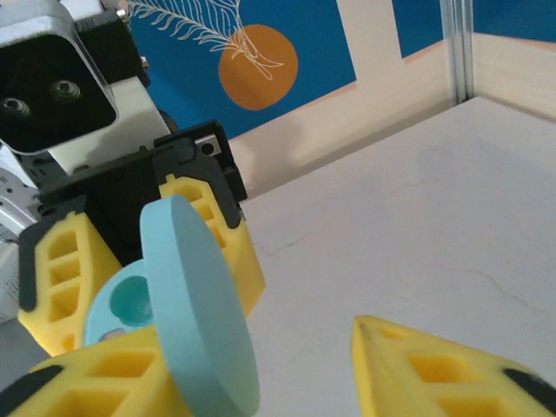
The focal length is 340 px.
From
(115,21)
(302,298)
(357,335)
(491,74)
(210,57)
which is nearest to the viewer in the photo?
(357,335)

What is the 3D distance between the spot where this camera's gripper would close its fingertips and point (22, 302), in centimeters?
9.1

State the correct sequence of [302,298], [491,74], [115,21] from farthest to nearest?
[491,74] → [302,298] → [115,21]

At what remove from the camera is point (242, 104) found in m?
0.72

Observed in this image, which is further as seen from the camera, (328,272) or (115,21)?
(328,272)

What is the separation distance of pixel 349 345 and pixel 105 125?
15.24 inches

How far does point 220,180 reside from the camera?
13.8 centimetres

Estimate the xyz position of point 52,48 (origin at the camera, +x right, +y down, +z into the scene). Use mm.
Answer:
(-71, -51, 107)

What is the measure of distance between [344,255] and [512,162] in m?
0.32

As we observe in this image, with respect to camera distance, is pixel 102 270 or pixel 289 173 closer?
pixel 102 270

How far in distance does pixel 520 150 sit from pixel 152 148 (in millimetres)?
624

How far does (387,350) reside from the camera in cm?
7.1

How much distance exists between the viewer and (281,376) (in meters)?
0.43

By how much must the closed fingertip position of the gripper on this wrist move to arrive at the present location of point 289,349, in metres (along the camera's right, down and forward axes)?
(0.016, 0.153, 0.356)

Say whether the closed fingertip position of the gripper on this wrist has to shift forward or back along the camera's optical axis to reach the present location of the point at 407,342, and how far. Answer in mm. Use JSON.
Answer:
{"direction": "back", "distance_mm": 21}

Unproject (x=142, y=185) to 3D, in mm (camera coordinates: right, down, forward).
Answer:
(-63, -11, 160)

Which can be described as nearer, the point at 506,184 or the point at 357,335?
the point at 357,335

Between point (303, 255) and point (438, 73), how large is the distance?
54.4 cm

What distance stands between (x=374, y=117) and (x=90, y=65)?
0.76 m

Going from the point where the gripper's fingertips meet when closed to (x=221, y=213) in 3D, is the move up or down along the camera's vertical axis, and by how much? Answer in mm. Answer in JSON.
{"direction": "up", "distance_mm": 32}

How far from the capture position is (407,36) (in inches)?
28.18

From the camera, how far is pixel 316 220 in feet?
2.08

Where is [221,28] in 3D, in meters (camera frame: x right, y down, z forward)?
(-0.103, -0.337, 0.634)

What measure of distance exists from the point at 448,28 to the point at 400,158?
1.007 feet

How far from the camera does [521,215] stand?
474 mm

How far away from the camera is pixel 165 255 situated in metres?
0.07

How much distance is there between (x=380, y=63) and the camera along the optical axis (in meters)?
0.73
